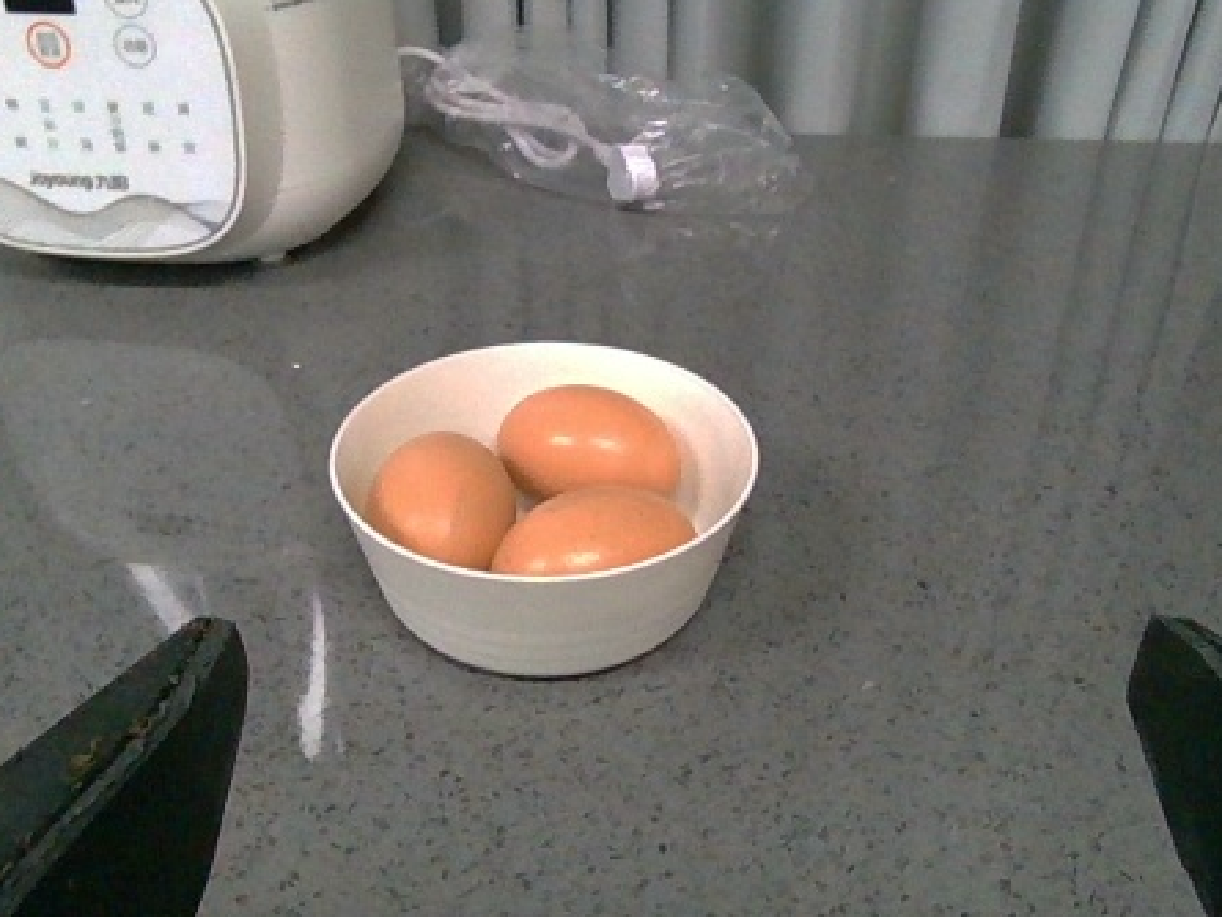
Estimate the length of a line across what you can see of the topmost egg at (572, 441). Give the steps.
Real size ≈ 5.5 cm
Opposite edges: (498, 443), (676, 439)
Apparent size = √((676 − 498)² + (443 − 439)²) = 178 px
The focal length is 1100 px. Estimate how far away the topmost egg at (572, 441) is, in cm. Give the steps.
Depth = focal length × real size ÷ apparent size = 1100 × 5.5 ÷ 178 = 34.0 cm
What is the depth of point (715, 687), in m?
0.291
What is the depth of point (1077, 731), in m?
0.277
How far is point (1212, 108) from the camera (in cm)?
70.7
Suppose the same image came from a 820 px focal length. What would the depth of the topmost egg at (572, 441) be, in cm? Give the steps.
Depth = focal length × real size ÷ apparent size = 820 × 5.5 ÷ 178 = 25.3 cm
